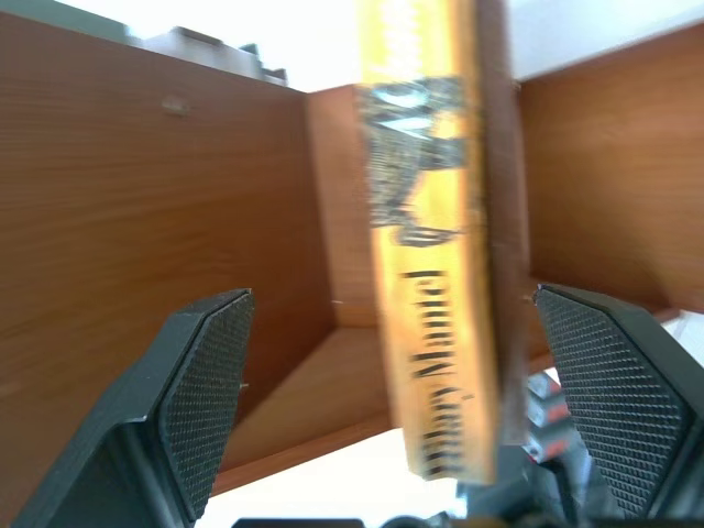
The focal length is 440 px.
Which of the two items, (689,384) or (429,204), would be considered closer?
(689,384)

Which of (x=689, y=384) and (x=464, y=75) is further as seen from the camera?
(x=464, y=75)

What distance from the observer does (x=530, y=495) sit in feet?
2.69

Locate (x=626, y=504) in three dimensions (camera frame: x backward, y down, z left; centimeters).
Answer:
(-7.5, 4.2, -4.8)

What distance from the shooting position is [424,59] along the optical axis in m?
0.10

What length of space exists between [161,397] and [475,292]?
0.08m

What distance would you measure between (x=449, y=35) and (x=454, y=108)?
0.052 ft

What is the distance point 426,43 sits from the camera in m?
0.10

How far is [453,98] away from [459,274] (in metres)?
0.04

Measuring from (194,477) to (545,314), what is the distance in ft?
0.27

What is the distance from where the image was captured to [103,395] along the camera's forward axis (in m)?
0.07

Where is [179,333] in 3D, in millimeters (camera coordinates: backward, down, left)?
(-78, 12, 31)

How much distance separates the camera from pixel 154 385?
6.7 centimetres

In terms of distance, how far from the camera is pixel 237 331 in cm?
9.6

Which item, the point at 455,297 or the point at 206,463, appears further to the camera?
the point at 455,297

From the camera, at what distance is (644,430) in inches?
2.77

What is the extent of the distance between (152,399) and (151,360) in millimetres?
10

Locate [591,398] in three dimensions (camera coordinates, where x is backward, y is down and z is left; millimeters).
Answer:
(-85, 26, -47)

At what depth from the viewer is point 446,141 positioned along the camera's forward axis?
3.95 inches

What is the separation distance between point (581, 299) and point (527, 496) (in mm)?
900

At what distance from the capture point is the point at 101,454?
0.193 ft
